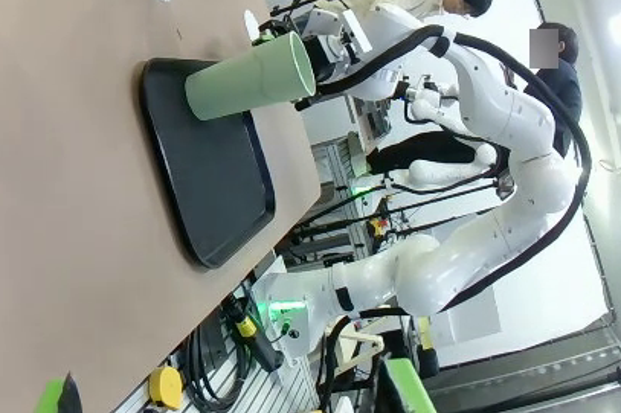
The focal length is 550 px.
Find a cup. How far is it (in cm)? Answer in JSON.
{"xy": [273, 73], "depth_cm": 65.2}
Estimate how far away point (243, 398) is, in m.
0.929
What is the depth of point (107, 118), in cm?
55.9
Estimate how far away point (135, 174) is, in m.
0.583
